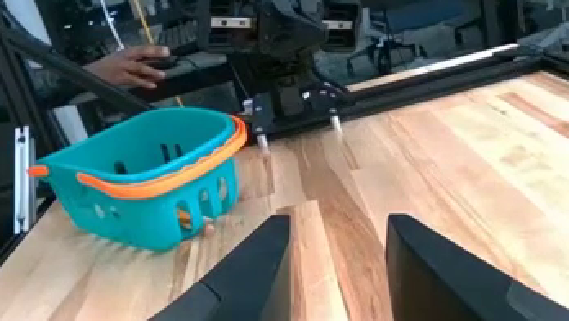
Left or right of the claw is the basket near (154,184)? The basket near (154,184)? left.
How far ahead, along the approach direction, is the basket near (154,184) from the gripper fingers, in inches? 12.7 in more.
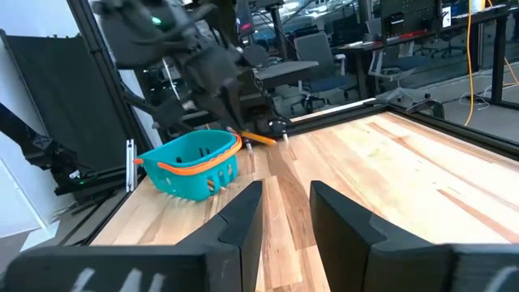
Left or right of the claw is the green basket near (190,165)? The green basket? left.
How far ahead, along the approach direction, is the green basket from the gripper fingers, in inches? 12.9 in more.
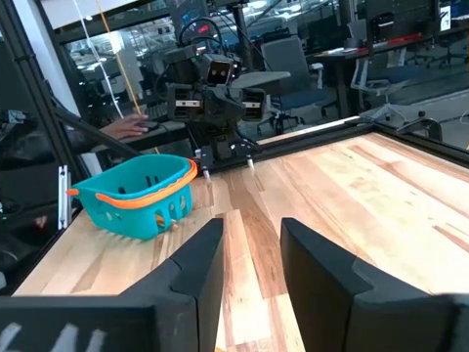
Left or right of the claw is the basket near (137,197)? The basket? left.
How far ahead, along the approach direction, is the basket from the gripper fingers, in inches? 12.9 in more.
